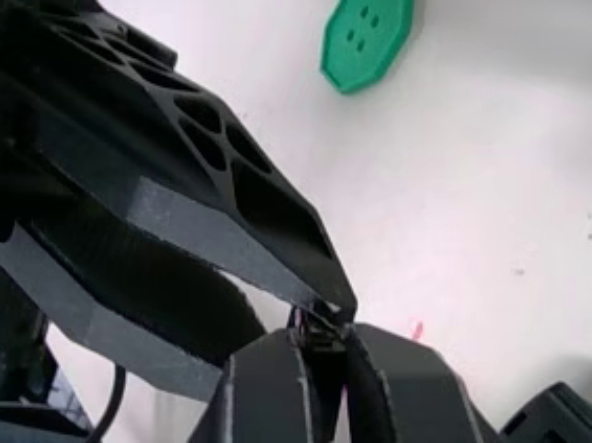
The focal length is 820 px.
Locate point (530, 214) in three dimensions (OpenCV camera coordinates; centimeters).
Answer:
(6.2, -0.2, 22.5)

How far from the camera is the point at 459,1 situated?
0.893 feet

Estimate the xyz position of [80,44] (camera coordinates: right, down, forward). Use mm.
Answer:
(-34, -28, 130)

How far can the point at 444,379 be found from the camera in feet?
0.259

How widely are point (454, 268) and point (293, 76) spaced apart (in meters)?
0.127

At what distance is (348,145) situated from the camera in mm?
296

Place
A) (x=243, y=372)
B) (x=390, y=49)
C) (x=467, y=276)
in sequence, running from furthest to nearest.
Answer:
(x=390, y=49) → (x=467, y=276) → (x=243, y=372)

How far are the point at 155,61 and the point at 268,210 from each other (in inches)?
1.61

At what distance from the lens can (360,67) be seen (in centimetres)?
29.5

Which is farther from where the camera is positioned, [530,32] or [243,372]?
[530,32]

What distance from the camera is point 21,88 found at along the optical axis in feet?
0.419

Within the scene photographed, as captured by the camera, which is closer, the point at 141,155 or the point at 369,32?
the point at 141,155

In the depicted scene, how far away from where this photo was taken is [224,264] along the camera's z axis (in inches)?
4.21

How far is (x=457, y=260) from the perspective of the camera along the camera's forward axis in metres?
0.240

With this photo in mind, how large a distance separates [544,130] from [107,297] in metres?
0.147

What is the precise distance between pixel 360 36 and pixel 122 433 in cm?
20.8

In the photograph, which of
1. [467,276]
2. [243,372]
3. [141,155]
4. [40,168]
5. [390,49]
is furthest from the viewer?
[390,49]

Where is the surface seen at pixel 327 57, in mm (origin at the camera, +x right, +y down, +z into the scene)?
(11, -60, 315)

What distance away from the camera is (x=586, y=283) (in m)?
0.205

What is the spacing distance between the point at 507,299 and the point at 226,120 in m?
0.123

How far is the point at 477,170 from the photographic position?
0.244 meters

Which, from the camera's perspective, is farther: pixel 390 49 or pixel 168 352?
pixel 390 49
